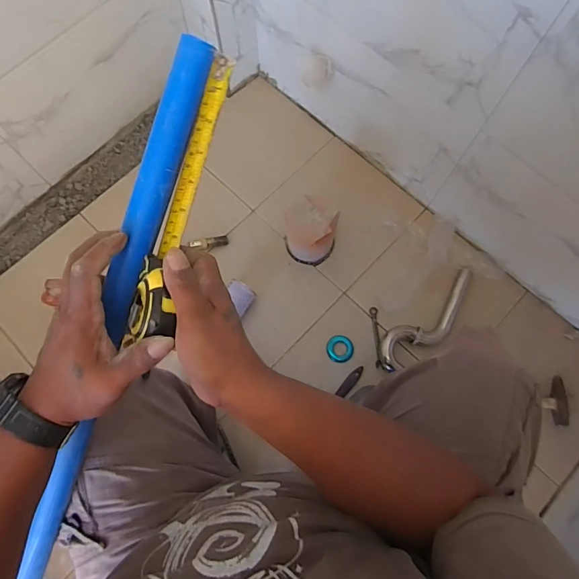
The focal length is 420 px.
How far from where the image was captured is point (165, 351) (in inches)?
12.84

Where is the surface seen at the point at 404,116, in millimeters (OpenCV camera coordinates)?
(236, -357, 861)

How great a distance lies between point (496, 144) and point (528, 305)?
0.414 m

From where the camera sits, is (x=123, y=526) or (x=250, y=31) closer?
(x=123, y=526)

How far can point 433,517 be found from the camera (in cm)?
34.0

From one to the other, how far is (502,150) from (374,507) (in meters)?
0.671

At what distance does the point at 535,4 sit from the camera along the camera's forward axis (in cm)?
54.2

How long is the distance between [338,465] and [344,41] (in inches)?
32.11

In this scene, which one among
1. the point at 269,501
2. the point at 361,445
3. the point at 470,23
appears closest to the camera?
the point at 361,445

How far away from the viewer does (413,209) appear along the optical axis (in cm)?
102.6

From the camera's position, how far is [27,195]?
3.277 ft

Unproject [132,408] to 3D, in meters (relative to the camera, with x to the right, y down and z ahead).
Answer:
(-0.184, 0.139, 0.489)

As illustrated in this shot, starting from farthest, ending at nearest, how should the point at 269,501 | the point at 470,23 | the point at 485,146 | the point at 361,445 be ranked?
1. the point at 485,146
2. the point at 470,23
3. the point at 269,501
4. the point at 361,445

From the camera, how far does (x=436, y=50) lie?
2.269ft

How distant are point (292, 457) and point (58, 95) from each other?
0.908 m

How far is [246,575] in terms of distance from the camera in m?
0.319

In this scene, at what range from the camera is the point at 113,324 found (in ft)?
1.250

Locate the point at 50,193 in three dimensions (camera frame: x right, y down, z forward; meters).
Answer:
(-0.600, -0.240, 1.045)

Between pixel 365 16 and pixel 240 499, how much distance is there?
80.4cm

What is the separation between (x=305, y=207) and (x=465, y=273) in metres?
0.409

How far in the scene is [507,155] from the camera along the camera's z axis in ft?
2.478

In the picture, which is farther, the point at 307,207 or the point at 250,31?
the point at 250,31

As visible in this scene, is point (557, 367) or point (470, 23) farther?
point (557, 367)
